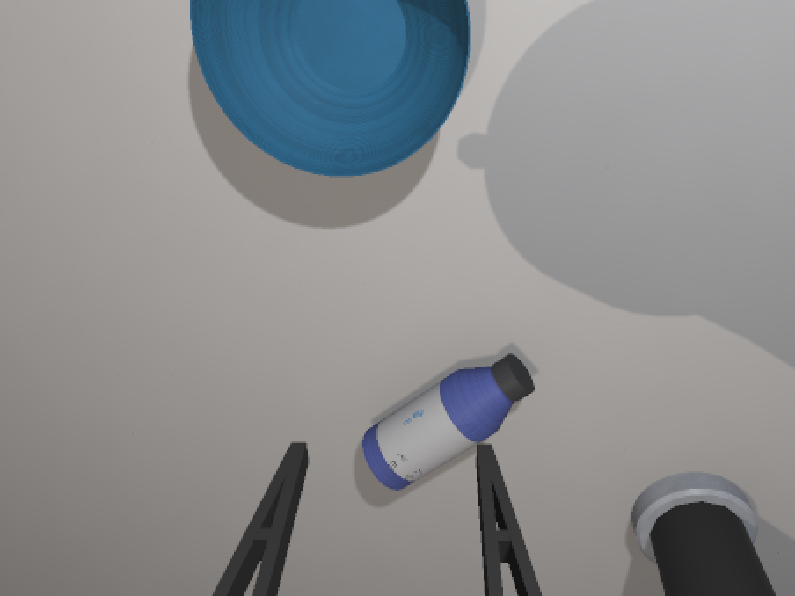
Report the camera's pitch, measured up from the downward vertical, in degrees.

29°

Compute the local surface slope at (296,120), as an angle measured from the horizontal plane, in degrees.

48°

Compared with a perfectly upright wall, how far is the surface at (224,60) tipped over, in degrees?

32°

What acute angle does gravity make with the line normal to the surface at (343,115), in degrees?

43°

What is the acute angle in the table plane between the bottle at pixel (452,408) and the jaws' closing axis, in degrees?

42°

